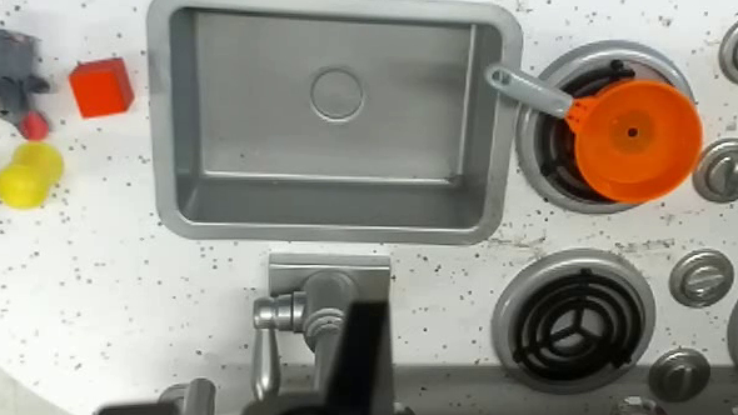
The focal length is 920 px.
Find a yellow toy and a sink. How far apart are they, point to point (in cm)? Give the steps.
Yellow toy: pixel (29, 176), depth ~ 60.7 cm
Sink: pixel (333, 230), depth ~ 68.1 cm
Offset in the image plane ~ 19.2 cm
Depth offset = 68.1 - 60.7 = 7.4 cm
Distance = sqrt(offset in the image plane**2 + depth offset**2) = sqrt(19.2**2 + 7.4**2) = 20.6 cm
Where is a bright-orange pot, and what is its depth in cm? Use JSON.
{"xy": [638, 139], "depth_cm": 64.5}
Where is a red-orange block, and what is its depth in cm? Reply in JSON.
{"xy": [103, 88], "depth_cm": 58.3}
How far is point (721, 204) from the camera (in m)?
0.709
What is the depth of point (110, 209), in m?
0.656
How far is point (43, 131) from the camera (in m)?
0.603
